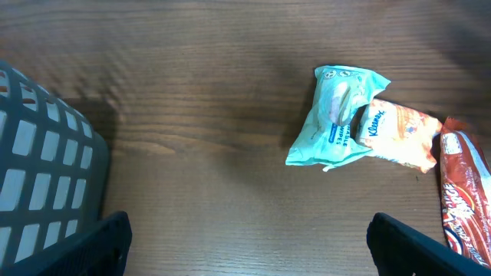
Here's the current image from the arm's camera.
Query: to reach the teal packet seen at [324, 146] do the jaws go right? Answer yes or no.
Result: Yes.
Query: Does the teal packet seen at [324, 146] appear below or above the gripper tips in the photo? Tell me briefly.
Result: In the photo, the teal packet seen at [324, 146] is above the gripper tips.
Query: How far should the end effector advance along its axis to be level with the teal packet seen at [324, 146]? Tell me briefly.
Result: Approximately 0.130 metres.
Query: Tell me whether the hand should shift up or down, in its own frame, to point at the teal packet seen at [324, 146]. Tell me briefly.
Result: It's down in the gripper's frame.
